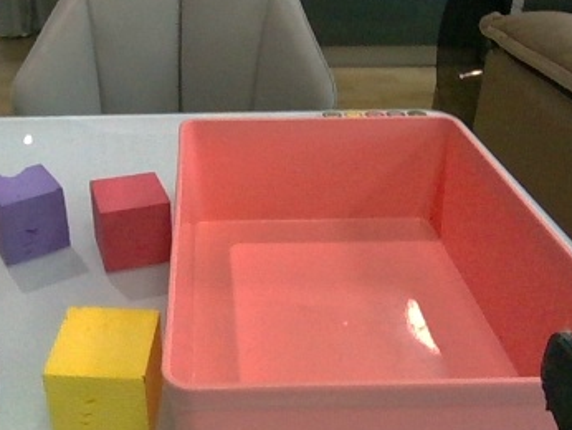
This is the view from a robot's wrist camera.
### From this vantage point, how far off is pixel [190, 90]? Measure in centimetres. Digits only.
107.8

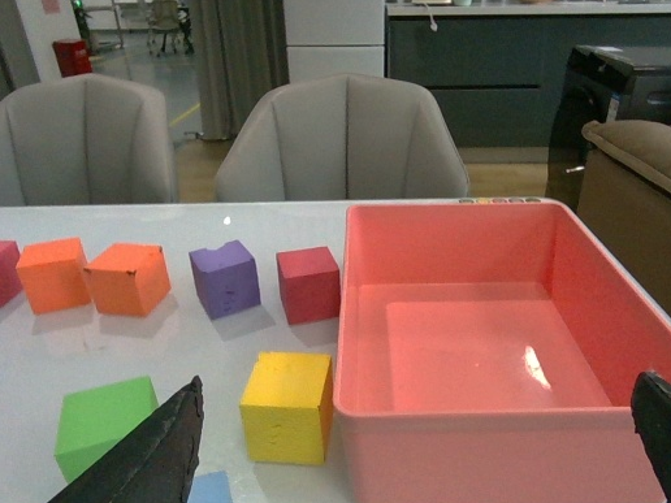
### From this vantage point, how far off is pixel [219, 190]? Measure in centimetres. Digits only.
98.5

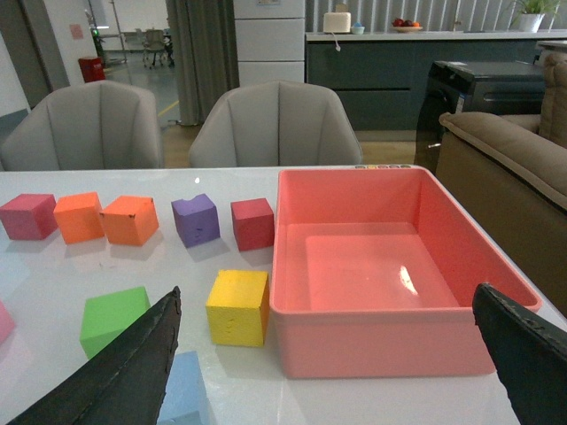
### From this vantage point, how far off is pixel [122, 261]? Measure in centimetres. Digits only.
55.5

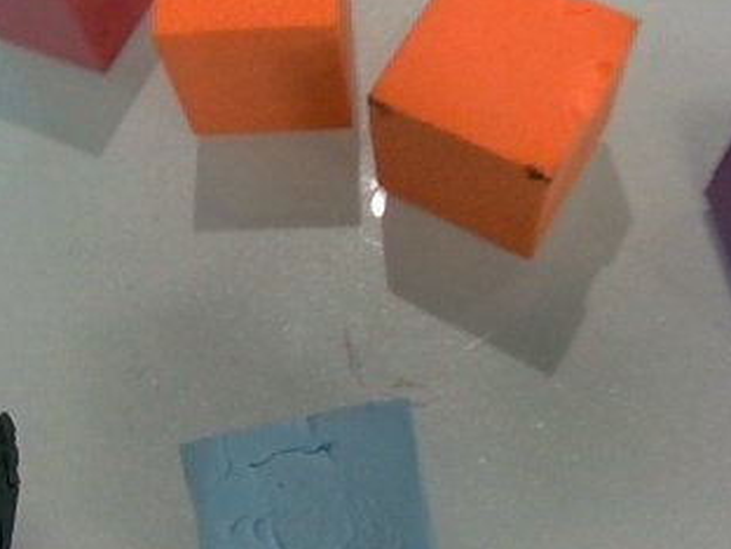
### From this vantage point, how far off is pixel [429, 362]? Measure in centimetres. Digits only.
31.6

